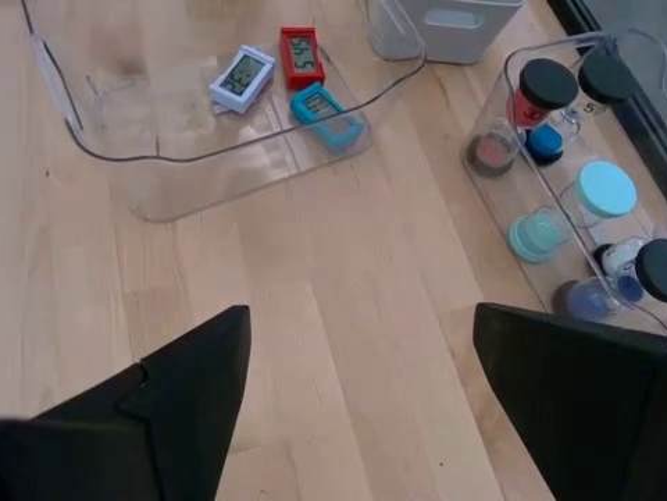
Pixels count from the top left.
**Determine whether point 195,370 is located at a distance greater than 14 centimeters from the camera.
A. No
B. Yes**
A. No

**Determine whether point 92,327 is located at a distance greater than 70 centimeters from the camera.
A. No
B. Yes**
A. No

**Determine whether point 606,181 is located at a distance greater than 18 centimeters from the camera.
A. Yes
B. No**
A. Yes

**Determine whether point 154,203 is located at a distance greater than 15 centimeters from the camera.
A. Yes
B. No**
A. Yes

